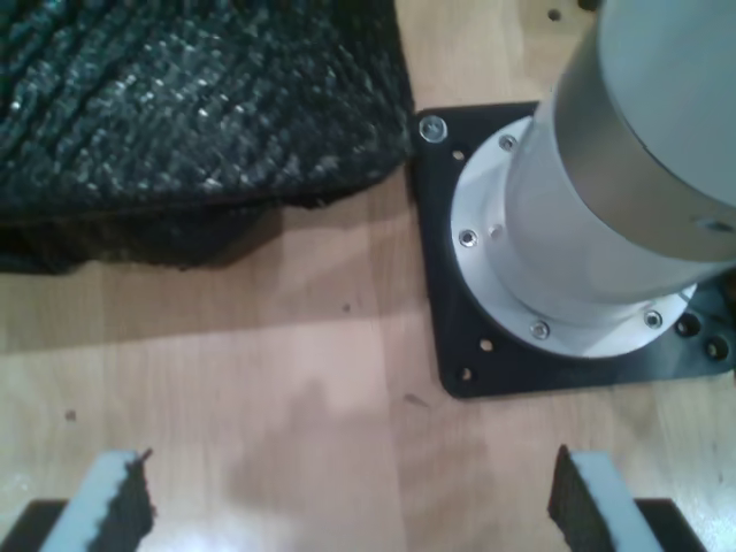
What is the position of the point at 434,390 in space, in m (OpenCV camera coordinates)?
(0.031, 0.052, 0.332)

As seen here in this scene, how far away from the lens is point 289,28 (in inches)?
10.26

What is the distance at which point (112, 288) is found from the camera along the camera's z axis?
0.331m

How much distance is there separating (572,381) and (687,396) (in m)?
0.068

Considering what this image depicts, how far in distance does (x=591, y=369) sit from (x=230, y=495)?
17.1cm

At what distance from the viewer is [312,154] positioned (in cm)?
24.9

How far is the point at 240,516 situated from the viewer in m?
0.311

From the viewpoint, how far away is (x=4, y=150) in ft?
0.787

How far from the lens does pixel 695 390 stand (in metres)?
0.344

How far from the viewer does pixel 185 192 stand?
0.803 ft

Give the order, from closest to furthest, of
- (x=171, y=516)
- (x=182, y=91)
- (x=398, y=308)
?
(x=182, y=91), (x=171, y=516), (x=398, y=308)

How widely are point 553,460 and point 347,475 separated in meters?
0.096

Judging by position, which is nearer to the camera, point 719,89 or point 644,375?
point 719,89

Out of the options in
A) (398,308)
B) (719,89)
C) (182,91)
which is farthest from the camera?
(398,308)

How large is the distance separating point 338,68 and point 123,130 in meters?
0.080

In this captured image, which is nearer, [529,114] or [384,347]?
[384,347]

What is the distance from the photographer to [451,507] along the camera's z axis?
0.320m

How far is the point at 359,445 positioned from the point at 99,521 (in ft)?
0.735

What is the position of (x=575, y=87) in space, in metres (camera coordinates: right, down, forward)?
(0.063, -0.059, 0.216)

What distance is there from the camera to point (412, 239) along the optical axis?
13.75 inches

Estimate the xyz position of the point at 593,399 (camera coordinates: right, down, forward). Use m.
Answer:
(0.108, 0.057, 0.338)

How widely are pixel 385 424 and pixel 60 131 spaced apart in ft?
0.603
